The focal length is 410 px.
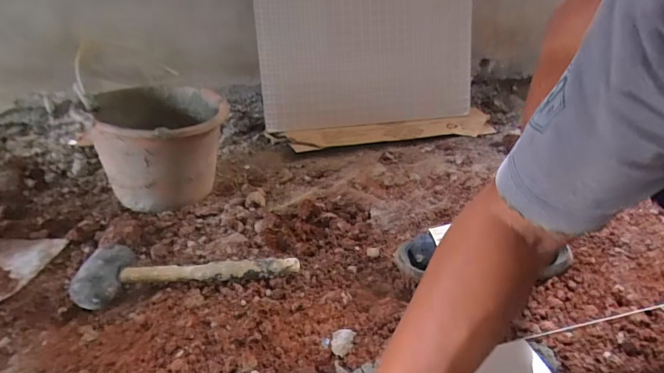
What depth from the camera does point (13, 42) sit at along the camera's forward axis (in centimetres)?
101.2

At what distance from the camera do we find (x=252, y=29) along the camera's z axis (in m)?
1.109

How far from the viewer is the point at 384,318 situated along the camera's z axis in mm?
534

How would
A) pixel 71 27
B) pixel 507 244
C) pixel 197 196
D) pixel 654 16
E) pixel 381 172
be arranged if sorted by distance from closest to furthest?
pixel 654 16
pixel 507 244
pixel 197 196
pixel 381 172
pixel 71 27

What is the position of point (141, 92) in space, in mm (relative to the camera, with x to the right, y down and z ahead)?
(-388, -191, 826)

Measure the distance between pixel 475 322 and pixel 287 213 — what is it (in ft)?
1.787

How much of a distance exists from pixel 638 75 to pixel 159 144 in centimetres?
65.6

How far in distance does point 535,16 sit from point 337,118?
0.748 m

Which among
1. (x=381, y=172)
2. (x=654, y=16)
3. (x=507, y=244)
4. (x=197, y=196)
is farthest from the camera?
(x=381, y=172)

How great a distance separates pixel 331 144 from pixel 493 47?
0.682 metres

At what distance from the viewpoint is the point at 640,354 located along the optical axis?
51.1cm

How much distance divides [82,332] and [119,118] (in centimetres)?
46.4

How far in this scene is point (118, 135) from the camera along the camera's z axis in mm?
674

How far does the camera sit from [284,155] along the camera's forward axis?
0.995m

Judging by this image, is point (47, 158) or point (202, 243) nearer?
point (202, 243)

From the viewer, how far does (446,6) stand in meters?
1.160

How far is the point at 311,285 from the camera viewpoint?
0.620 meters

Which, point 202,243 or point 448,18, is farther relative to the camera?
point 448,18

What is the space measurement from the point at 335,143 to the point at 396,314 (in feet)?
1.805

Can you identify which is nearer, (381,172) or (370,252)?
(370,252)

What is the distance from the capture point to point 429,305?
30.1cm

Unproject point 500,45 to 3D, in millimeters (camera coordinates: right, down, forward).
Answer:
(536, -451, 1292)

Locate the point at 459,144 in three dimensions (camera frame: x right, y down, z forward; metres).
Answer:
(0.326, -0.106, 1.036)
